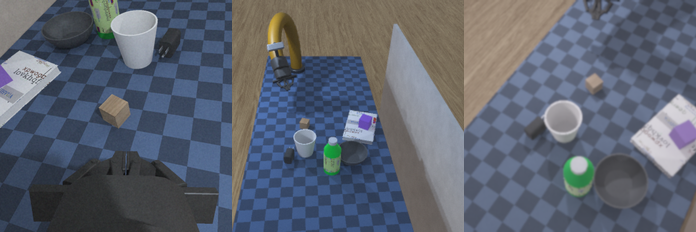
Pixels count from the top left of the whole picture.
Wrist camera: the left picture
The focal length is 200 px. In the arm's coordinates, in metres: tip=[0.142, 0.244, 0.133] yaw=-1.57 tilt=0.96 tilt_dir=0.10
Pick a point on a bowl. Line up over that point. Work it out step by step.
Bowl: at (68, 29)
Going straight down, the gripper lands at: (138, 194)
Offset right in the picture: about -0.170 m
Offset up in the picture: about 0.398 m
Picture right, in the arm's axes = (cos(yaw), sin(yaw)) = (cos(-1.57), sin(-1.57)) = (0.001, -1.000)
Picture up, in the arm's axes = (-sin(yaw), cos(yaw)) = (1.000, 0.001)
Move = offset right * picture right + offset up * picture up = -0.170 * (0.001, -1.000) + 0.398 * (1.000, 0.001) = (0.398, 0.170) m
Target = tip + move = (0.142, 0.244) + (0.398, 0.170) = (0.540, 0.414) m
Distance to move = sqrt(0.398^2 + 0.170^2) = 0.433 m
Lined up already (within 0.02 m)? 0.433 >= 0.02, so no
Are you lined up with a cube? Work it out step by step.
Cube: at (115, 111)
Going straight down, the gripper lands at: (138, 194)
Offset right in the picture: about -0.031 m
Offset up in the picture: about 0.113 m
Picture right, in the arm's axes = (cos(yaw), sin(yaw)) = (cos(-1.57), sin(-1.57)) = (0.001, -1.000)
Picture up, in the arm's axes = (-sin(yaw), cos(yaw)) = (1.000, 0.001)
Move = offset right * picture right + offset up * picture up = -0.031 * (0.001, -1.000) + 0.113 * (1.000, 0.001) = (0.113, 0.031) m
Target = tip + move = (0.142, 0.244) + (0.113, 0.031) = (0.255, 0.275) m
Distance to move = sqrt(0.113^2 + 0.031^2) = 0.117 m
Lined up (within 0.02 m)? 0.117 >= 0.02, so no
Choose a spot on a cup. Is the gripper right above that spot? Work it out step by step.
Cup: at (136, 44)
Going straight down, the gripper lands at: (138, 194)
Offset right in the picture: about 0.004 m
Offset up in the picture: about 0.232 m
Picture right, in the arm's axes = (cos(yaw), sin(yaw)) = (cos(-1.57), sin(-1.57)) = (0.001, -1.000)
Picture up, in the arm's axes = (-sin(yaw), cos(yaw)) = (1.000, 0.001)
Move = offset right * picture right + offset up * picture up = 0.004 * (0.001, -1.000) + 0.232 * (1.000, 0.001) = (0.232, -0.004) m
Target = tip + move = (0.142, 0.244) + (0.232, -0.004) = (0.374, 0.240) m
Distance to move = sqrt(0.232^2 + (-0.004)^2) = 0.232 m
Lined up (within 0.02 m)? 0.232 >= 0.02, so no
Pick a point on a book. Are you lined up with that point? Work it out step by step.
Book: at (14, 92)
Going straight down, the gripper lands at: (138, 194)
Offset right in the picture: about -0.227 m
Offset up in the picture: about 0.183 m
Picture right, in the arm's axes = (cos(yaw), sin(yaw)) = (cos(-1.57), sin(-1.57)) = (0.001, -1.000)
Picture up, in the arm's axes = (-sin(yaw), cos(yaw)) = (1.000, 0.001)
Move = offset right * picture right + offset up * picture up = -0.227 * (0.001, -1.000) + 0.183 * (1.000, 0.001) = (0.183, 0.227) m
Target = tip + move = (0.142, 0.244) + (0.183, 0.227) = (0.325, 0.471) m
Distance to move = sqrt(0.183^2 + 0.227^2) = 0.292 m
Lined up (within 0.02 m)? 0.292 >= 0.02, so no
